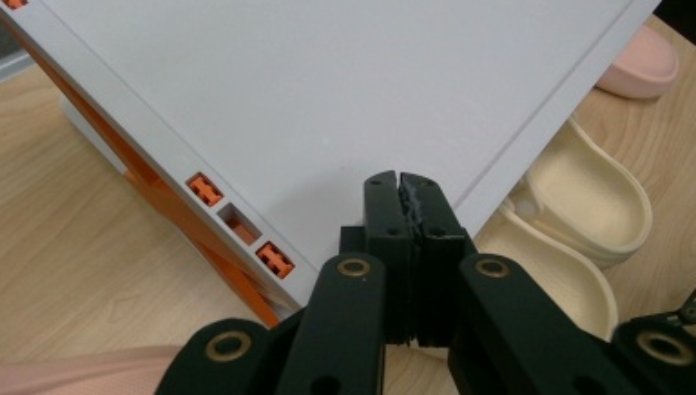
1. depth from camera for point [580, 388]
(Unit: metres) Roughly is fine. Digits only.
0.05
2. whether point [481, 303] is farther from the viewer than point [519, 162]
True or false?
False
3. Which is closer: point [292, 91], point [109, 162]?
point [292, 91]
